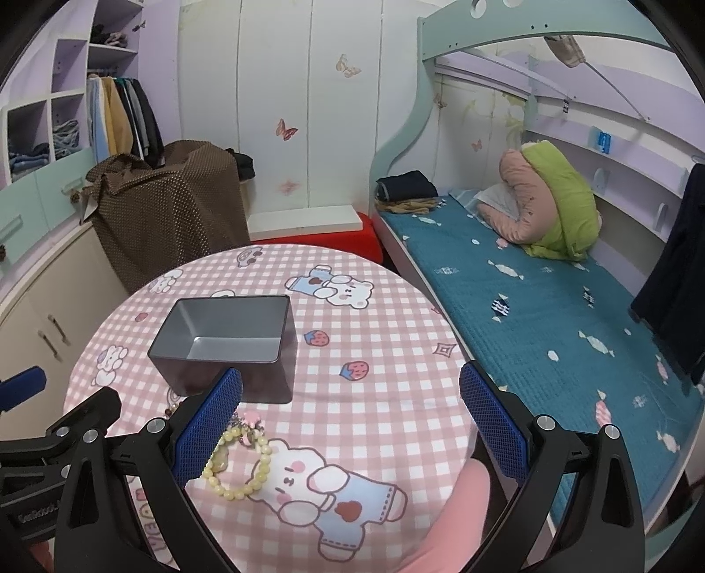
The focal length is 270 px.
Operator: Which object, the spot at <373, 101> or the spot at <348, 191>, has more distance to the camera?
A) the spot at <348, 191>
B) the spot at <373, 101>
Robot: A) the spot at <348, 191>
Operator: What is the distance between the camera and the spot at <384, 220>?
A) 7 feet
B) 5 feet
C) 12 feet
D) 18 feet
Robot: B) 5 feet
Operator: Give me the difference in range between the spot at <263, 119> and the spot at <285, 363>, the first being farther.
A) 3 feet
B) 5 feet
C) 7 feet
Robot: A) 3 feet
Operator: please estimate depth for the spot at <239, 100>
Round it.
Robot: 4 feet
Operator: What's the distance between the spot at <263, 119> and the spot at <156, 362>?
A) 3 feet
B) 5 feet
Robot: B) 5 feet
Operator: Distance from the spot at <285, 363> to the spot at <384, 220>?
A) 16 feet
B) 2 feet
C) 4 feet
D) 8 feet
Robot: C) 4 feet
